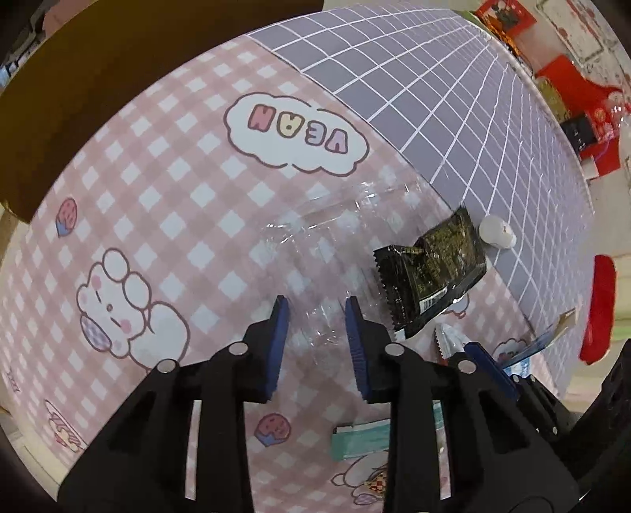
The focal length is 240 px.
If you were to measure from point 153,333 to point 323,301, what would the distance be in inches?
3.93

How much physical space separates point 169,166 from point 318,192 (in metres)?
0.093

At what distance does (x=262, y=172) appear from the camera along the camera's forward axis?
0.136 m

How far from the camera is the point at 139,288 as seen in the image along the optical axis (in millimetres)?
107

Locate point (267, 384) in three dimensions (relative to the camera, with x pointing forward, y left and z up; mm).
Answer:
(62, 15, -41)

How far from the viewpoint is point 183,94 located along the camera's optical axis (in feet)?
0.420

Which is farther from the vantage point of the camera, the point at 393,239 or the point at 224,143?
the point at 393,239

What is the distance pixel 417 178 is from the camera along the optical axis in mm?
167

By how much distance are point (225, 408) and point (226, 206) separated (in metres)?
0.106

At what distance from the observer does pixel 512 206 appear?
20.5 cm

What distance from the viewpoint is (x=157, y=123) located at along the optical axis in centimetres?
12.1

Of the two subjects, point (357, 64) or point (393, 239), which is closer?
point (393, 239)

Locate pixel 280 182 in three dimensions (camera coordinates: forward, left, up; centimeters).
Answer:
(13.8, 2.1, 3.6)

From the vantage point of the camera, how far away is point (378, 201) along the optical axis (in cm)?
15.4

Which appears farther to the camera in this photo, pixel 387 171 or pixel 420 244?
pixel 387 171

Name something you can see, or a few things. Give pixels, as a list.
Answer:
- crumpled clear plastic film (327, 245)

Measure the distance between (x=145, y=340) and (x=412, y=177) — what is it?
0.675 ft

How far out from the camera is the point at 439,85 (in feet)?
0.671
